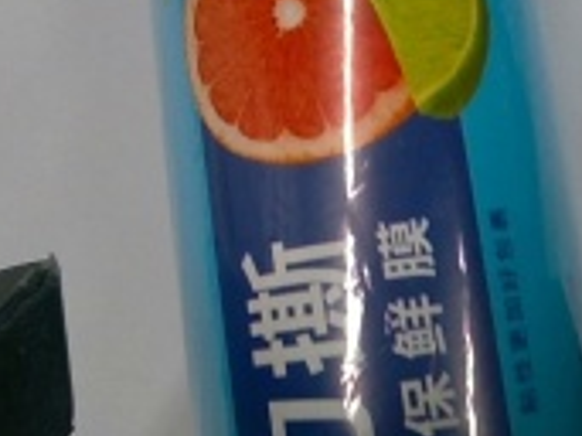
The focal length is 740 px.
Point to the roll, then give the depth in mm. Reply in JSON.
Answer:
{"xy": [379, 270], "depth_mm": 81}

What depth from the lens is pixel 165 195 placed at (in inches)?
5.95

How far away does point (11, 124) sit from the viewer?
0.519 feet

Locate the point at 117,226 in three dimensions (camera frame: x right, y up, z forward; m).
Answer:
(-0.035, -0.002, 0.152)

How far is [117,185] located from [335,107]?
80 mm

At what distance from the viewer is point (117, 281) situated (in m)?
0.150

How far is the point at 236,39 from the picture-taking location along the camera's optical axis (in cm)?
8.9

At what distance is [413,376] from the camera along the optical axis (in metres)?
0.079

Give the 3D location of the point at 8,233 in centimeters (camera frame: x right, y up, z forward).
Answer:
(-5.9, -0.3, 15.5)

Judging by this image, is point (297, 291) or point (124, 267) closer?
point (297, 291)

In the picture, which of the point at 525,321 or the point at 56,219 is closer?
the point at 525,321

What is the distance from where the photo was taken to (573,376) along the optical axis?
0.084m

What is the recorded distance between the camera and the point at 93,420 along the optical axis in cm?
14.7

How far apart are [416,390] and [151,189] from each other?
8.8 cm

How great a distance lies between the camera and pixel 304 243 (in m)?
0.083

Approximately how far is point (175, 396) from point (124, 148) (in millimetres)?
52

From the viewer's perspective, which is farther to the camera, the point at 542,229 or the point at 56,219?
the point at 56,219
